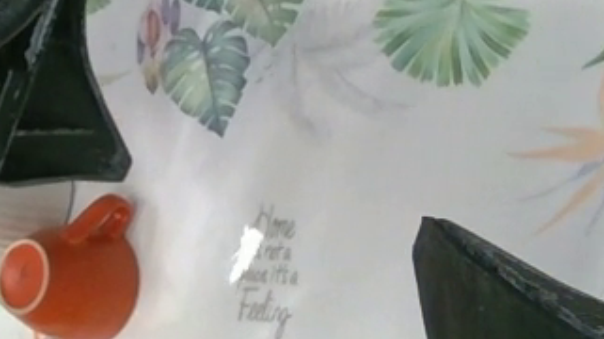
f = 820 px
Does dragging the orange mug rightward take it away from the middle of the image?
no
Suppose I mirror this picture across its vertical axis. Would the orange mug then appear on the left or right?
right
